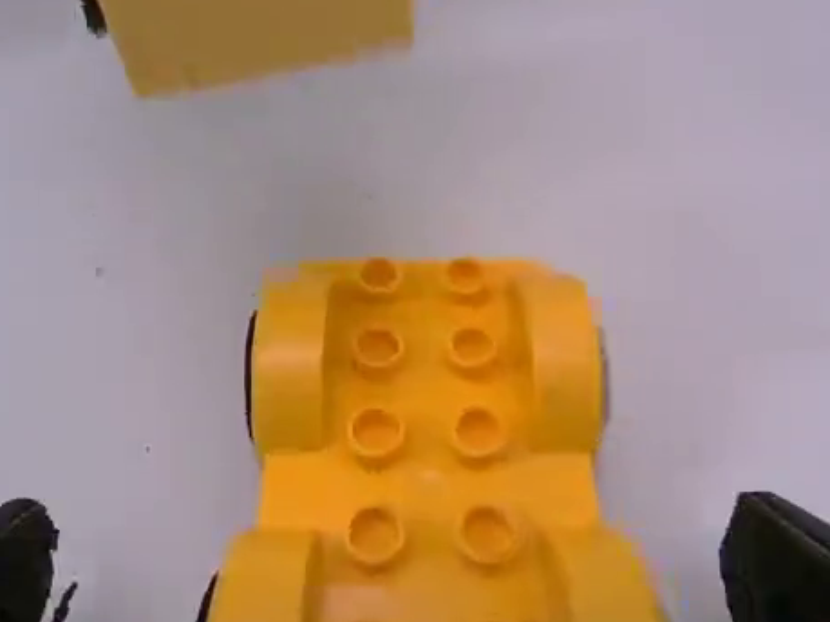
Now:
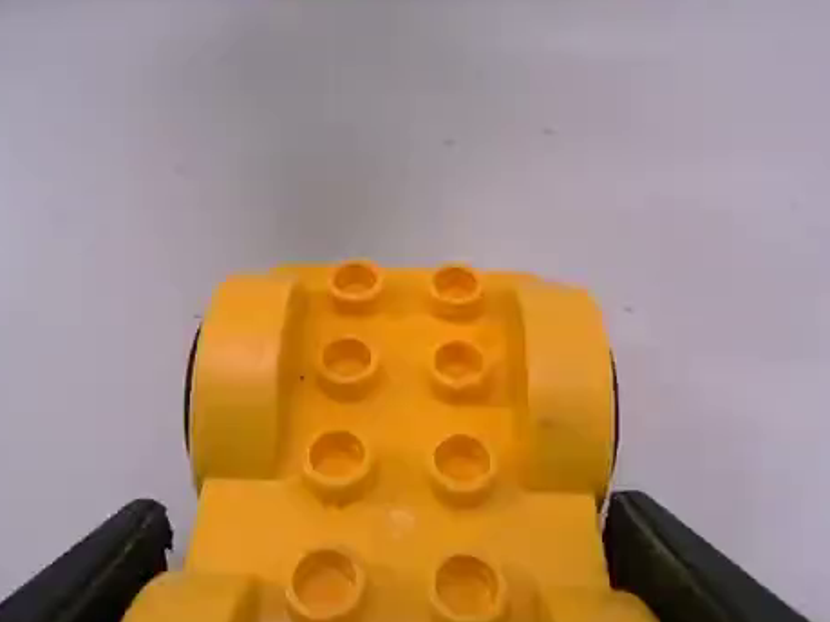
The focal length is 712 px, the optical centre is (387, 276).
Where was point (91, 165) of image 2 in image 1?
[3, 274]
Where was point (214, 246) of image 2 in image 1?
[153, 354]
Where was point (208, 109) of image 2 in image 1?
[117, 188]
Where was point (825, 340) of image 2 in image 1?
[754, 362]
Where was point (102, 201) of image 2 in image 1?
[23, 317]
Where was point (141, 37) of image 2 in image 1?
[27, 106]
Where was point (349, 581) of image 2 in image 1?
moved
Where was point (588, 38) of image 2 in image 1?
[489, 51]
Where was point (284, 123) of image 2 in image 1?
[200, 194]
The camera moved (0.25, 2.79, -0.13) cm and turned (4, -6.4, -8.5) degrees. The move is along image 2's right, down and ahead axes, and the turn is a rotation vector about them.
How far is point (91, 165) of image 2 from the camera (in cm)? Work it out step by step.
In image 1: (3, 274)
Lens distortion: small
With the camera's turn undone = (3, 274) rotated by (-4, 6.4, 8.5) degrees = (101, 274)
Disparity in y = 274 - 165 = 109 px
Pixels from centre = 274 - 276 = -2 px
Depth = (focal length × move down - pixels from centre × move ahead) / disparity = (712 × 2.79 - (-2) × (-0.13)) / 109 = (1986.48 - 0.26) / 109 = 1986.22 / 109 = 18.2 cm
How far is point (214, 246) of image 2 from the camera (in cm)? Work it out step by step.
In image 1: (153, 354)
Lens distortion: small
With the camera's turn undone = (153, 354) rotated by (-4, 6.4, 8.5) degrees = (224, 372)
Disparity in y = 372 - 246 = 126 px
Pixels from centre = 372 - 276 = 96 px
Depth = (focal length × move down - pixels from centre × move ahead) / disparity = (712 × 2.79 - 96 × (-0.13)) / 126 = (1986.48 - (-12.48)) / 126 = 1998.96 / 126 = 15.9 cm
